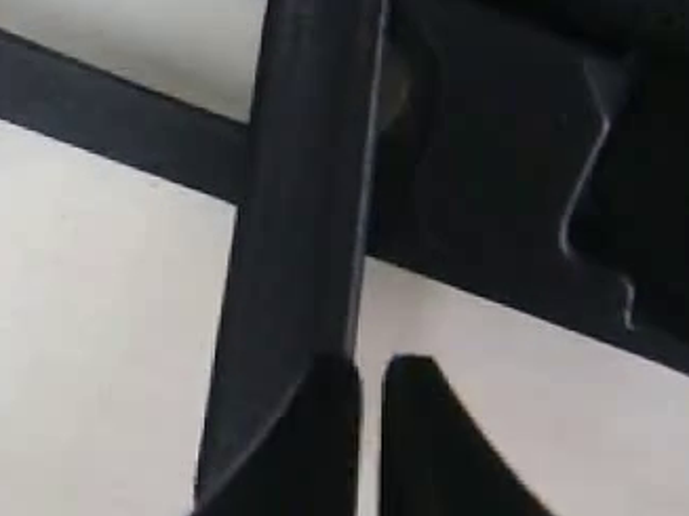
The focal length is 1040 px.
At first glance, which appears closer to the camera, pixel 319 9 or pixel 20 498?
pixel 319 9

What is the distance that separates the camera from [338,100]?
162mm

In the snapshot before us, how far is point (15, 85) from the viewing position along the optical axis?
17.9cm

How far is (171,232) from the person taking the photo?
0.698ft

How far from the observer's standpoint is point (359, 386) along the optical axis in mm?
107

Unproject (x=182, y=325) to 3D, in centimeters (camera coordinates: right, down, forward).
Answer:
(-3.4, 1.4, 21.9)

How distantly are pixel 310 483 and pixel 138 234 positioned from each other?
13.3 centimetres

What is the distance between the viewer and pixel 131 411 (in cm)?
22.5

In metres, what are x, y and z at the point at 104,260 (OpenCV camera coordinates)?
(-0.049, 0.000, 0.215)

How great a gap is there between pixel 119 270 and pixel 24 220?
22 mm

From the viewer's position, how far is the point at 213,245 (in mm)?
214

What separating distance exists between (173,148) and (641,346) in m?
0.091

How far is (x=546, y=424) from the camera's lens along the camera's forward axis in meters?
0.225

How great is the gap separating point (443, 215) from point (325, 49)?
0.124 feet

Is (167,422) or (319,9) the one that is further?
(167,422)

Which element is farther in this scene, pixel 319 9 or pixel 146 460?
pixel 146 460

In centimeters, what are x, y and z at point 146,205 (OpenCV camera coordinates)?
(-4.0, -1.1, 21.1)

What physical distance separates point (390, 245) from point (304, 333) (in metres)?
0.023

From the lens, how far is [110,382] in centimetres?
22.3

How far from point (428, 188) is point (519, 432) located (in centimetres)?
7.2

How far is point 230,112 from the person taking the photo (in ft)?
0.668
